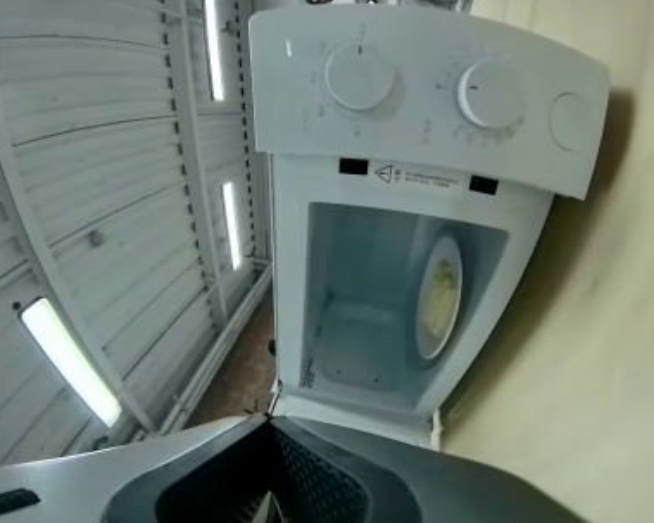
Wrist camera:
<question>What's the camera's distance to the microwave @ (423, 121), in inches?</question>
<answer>6.4 inches, roughly.</answer>
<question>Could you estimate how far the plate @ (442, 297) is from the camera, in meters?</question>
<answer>Estimated at 0.313 meters.</answer>
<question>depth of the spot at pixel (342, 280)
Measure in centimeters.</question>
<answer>Around 57.0 centimeters.</answer>
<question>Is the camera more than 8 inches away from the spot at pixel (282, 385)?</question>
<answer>Yes.</answer>
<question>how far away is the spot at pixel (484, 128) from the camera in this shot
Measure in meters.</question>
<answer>Maybe 0.159 meters.</answer>
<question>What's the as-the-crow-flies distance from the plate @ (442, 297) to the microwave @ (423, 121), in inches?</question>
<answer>Roughly 8.4 inches.</answer>
